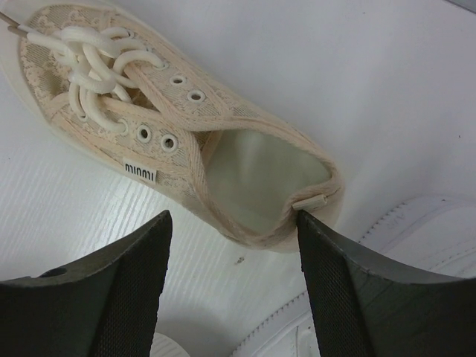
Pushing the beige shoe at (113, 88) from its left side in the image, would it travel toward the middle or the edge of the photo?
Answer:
The middle
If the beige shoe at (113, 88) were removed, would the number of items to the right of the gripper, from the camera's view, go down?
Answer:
No
